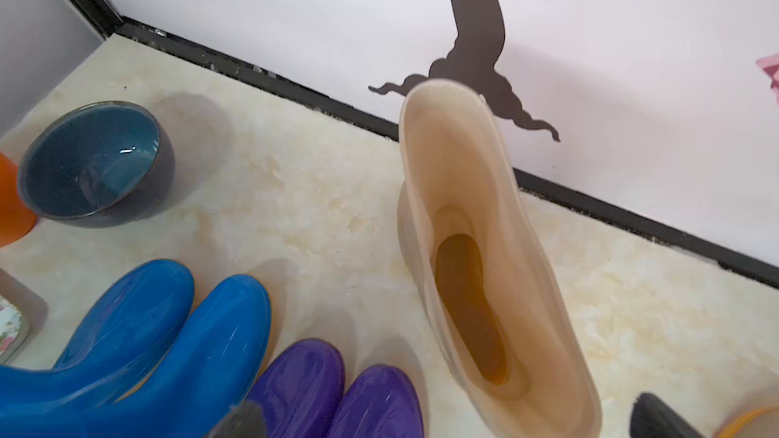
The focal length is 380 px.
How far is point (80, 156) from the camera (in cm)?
44.3
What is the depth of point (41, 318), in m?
0.402
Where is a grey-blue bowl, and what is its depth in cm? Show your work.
Pixel: (95, 168)
Edge pixels: (74, 110), (115, 224)
Size in pixels = √((115 − 74)² + (224 − 110)²) = 121 px
True size ≈ 13.8 cm
Depth = focal length × true size ÷ size in pixels = 380 × 13.8 ÷ 121 = 43.3 cm
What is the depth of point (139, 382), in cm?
36.5
